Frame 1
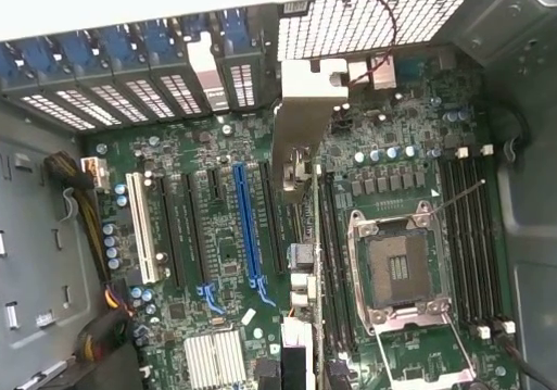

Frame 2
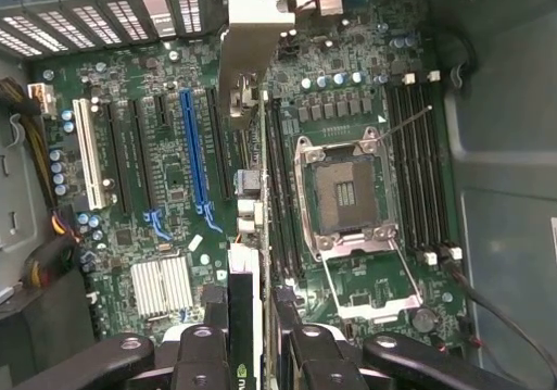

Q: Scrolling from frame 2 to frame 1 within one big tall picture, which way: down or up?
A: up
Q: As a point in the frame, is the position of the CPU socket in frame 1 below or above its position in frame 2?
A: below
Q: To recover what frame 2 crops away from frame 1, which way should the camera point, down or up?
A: up
